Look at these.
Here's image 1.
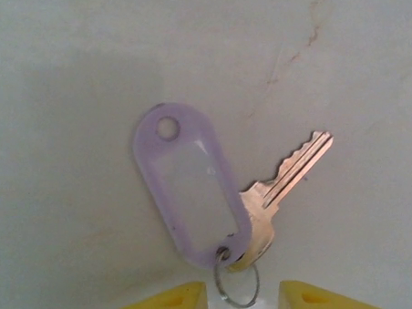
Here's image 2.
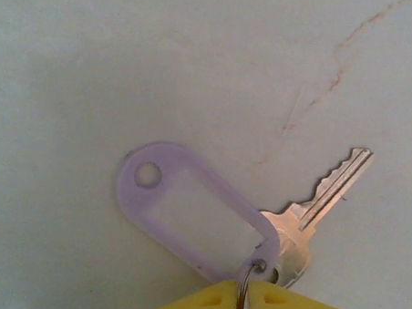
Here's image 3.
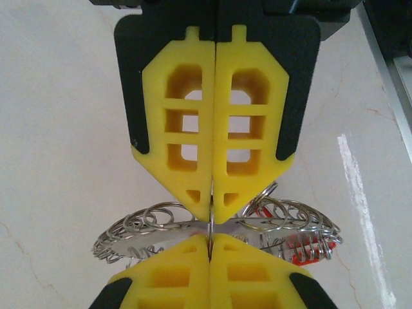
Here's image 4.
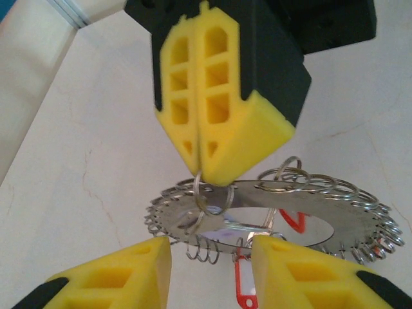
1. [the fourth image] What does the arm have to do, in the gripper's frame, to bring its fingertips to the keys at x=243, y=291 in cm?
To get to the keys at x=243, y=291: 3.1 cm to the right, 13.3 cm down and 7.8 cm forward.
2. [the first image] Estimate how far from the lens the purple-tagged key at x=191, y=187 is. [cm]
I'd estimate 10.1 cm.
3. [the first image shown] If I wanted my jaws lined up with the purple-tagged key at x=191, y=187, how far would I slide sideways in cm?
Looks like 1.5 cm to the left.
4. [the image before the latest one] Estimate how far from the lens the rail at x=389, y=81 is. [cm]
Estimated at 25.3 cm.
